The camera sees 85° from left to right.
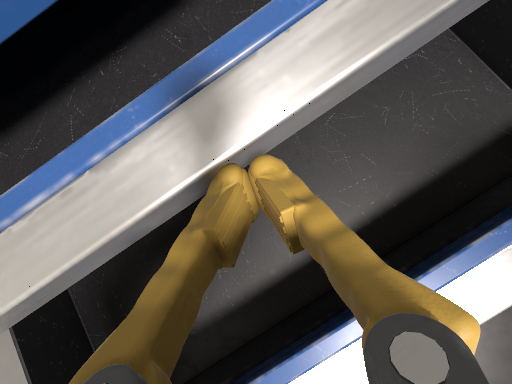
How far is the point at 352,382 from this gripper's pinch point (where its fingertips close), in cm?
17.8

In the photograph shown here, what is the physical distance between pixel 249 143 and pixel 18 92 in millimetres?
306

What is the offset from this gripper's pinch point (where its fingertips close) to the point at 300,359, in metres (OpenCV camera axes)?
(0.035, 0.132, 0.079)

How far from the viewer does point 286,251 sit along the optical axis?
1.115ft

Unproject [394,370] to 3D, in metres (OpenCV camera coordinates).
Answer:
(0.024, 0.031, 0.049)

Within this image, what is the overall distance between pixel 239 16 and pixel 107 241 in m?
0.231

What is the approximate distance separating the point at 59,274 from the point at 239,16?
248mm

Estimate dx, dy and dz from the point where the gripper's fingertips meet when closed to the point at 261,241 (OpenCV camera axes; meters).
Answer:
(0.008, 0.065, 0.211)

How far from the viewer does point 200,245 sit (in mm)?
98

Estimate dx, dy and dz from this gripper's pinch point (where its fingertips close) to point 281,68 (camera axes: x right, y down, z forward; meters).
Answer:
(0.012, -0.049, -0.015)

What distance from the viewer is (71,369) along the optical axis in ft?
1.061

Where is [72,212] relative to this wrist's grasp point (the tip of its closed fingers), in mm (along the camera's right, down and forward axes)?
(-82, 13, -8)

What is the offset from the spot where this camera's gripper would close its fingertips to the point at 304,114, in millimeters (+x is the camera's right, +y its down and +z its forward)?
(23, -30, -10)

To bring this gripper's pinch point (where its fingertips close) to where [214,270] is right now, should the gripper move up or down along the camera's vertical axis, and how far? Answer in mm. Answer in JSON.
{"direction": "down", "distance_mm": 33}

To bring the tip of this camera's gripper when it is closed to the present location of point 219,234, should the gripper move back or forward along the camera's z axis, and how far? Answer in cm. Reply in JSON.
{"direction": "back", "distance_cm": 3.6}

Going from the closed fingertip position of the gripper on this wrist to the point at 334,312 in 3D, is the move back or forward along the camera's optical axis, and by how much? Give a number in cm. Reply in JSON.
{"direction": "forward", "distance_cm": 10.6}

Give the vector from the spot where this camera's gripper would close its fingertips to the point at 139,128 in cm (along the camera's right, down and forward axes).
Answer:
(-5.1, -2.4, -0.9)

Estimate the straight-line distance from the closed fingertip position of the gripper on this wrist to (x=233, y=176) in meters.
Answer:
0.019

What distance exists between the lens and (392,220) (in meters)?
0.324

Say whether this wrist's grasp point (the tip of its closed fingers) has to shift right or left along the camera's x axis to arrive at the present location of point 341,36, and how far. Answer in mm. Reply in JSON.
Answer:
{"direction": "right", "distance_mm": 37}
